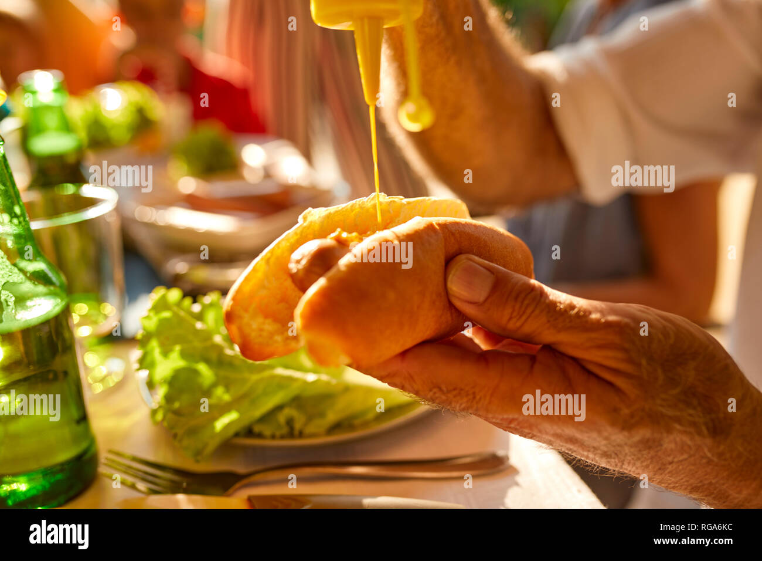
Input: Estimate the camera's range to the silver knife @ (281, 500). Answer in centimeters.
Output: 33.8 centimeters.
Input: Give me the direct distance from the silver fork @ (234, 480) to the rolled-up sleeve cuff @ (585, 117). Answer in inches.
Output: 16.4 inches.
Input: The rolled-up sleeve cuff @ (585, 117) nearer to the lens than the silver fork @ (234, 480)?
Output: No.
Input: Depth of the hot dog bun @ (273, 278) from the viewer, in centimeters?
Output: 33.8 centimeters.
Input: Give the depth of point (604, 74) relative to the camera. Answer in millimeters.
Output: 628 millimeters.
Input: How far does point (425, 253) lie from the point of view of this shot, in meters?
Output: 0.306 meters.
